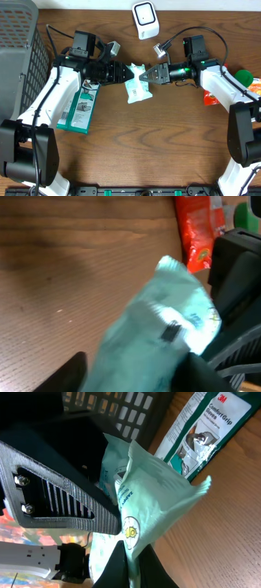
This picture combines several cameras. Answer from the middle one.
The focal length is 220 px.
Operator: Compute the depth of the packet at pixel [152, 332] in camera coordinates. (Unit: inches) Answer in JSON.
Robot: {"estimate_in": 3.2}
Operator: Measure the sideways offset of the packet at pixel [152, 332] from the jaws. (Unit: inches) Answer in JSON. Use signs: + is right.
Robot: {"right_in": 0.3}
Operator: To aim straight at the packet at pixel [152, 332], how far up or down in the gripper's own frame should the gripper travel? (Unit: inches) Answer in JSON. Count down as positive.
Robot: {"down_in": -0.8}
